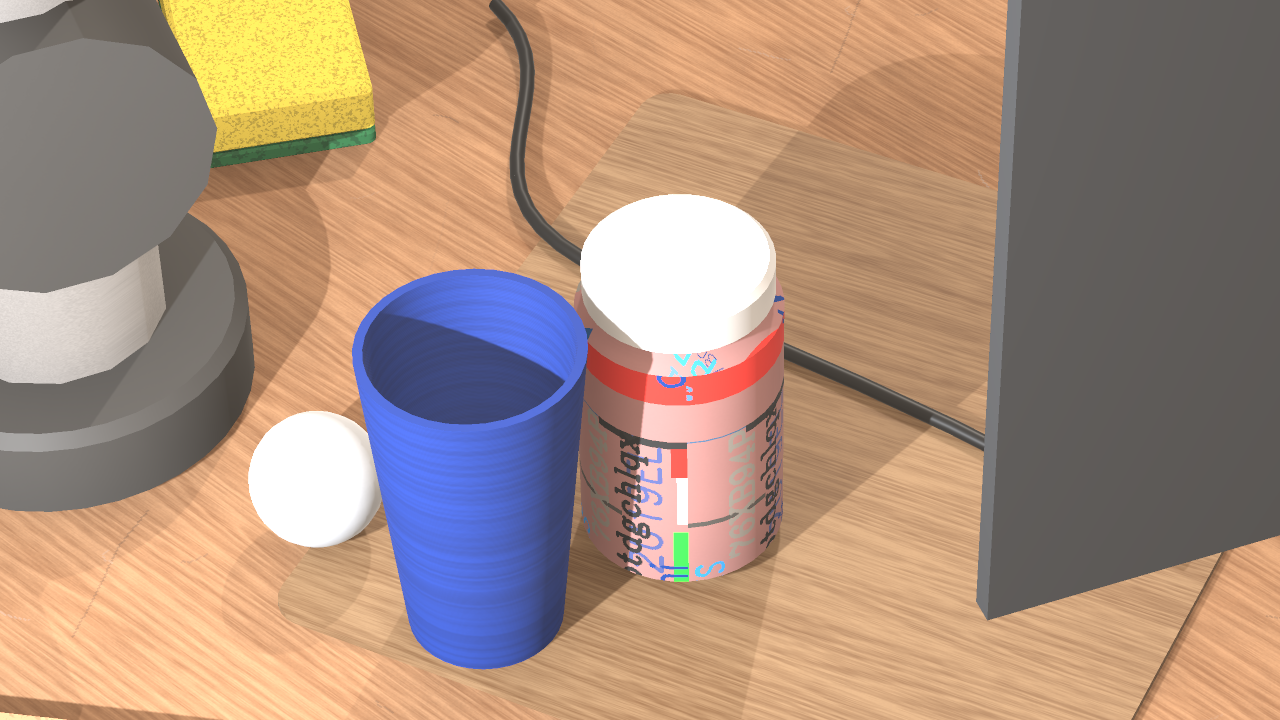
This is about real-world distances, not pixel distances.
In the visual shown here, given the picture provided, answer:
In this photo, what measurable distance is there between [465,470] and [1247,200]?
0.801 ft

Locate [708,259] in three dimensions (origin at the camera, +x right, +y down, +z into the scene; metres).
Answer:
(0.020, -0.030, 1.292)

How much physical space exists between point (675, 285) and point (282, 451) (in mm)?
144

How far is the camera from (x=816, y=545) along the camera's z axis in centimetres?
136.4

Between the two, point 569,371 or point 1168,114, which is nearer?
point 1168,114

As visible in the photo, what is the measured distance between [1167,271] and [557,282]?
32.9 centimetres

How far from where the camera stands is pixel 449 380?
1314 millimetres

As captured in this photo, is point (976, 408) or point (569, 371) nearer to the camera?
point (569, 371)

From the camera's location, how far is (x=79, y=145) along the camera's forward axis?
1.29 meters

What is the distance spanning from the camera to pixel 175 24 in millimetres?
1520

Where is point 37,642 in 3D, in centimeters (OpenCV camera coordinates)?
(-18.7, 8.8, 134.4)

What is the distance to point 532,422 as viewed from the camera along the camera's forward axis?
1249 millimetres

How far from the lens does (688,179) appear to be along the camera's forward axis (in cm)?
149.1

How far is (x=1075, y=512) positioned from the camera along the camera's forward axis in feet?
4.02

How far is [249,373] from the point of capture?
1413 millimetres

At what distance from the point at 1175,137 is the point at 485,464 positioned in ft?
0.77

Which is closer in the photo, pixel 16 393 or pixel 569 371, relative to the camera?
pixel 569 371
